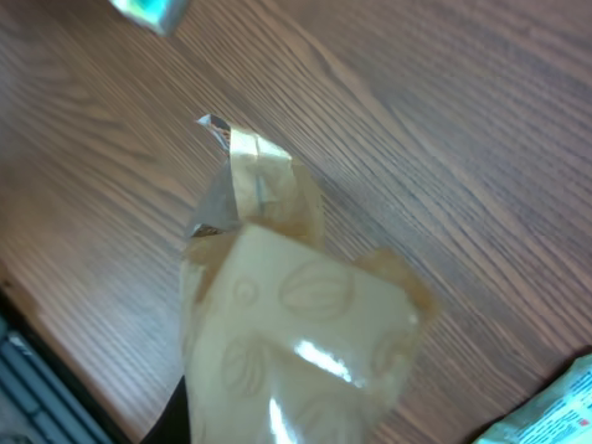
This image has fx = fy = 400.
### How should I move — left/right, up/down — so the gripper aims at the packet @ (586, 411)?
22.9 cm to the right, 15.7 cm down

### How far is the packet @ (586, 411) from me, looking through this camera?
26.7 cm

